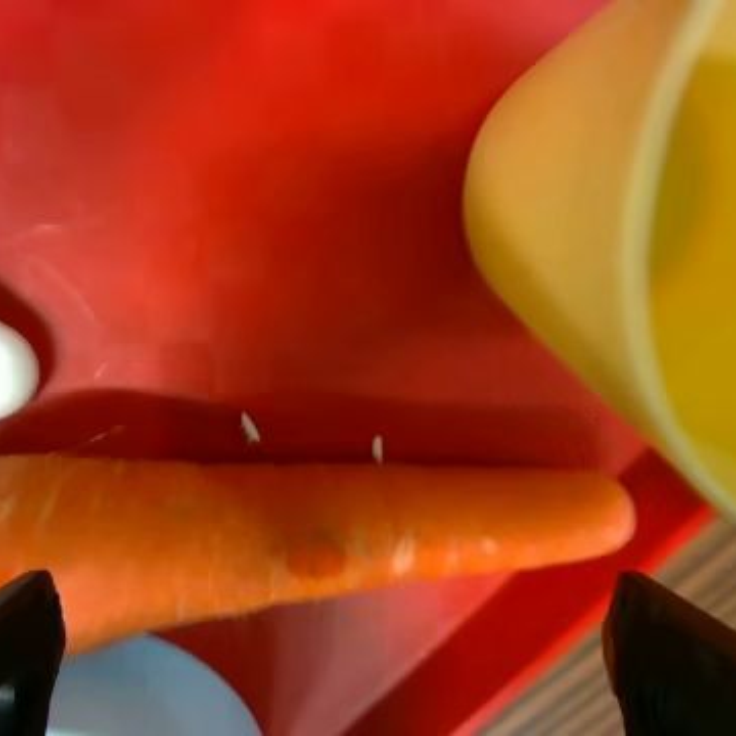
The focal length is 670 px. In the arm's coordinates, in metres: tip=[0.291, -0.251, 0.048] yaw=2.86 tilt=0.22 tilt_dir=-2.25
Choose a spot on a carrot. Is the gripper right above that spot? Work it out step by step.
Carrot: pixel (172, 542)
Going straight down, the gripper lands at: (319, 489)
Gap right in the picture ≈ -0.028 m
Gap up in the picture ≈ -0.005 m
Picture right, in the arm's axes = (cos(yaw), sin(yaw)) = (cos(2.86), sin(2.86)) = (-0.961, 0.278)
Picture up, in the arm's axes = (-sin(yaw), cos(yaw)) = (-0.278, -0.961)
Move = gap right * picture right + gap up * picture up = -0.028 * (-0.961, 0.278) + (-0.005) * (-0.278, -0.961) = (0.028, -0.003) m
Goal = tip + move = (0.291, -0.251) + (0.028, -0.003) = (0.319, -0.254) m
Length of the move = sqrt(0.028^2 + (-0.003)^2) = 0.028 m
Lined up (within 0.02 m)? 0.028 >= 0.02, so no
